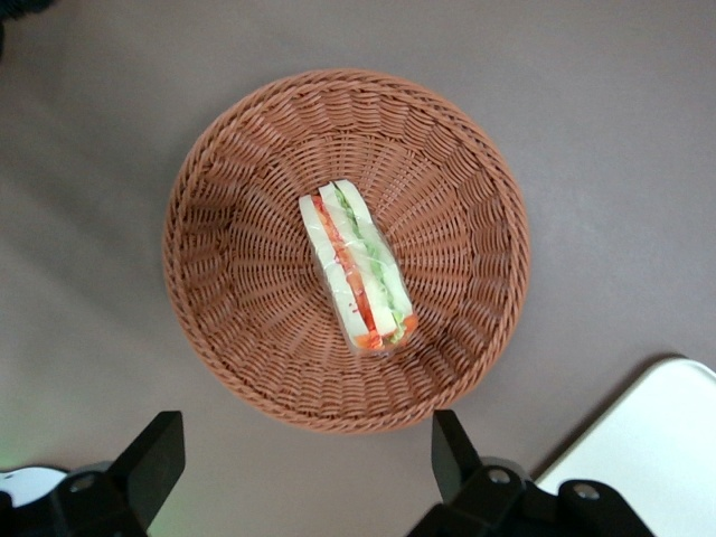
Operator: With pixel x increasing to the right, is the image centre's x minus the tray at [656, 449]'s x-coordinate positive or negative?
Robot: Negative.
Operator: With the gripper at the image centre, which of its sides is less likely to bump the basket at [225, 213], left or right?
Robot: Right.
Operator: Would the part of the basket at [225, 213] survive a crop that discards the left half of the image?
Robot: No.
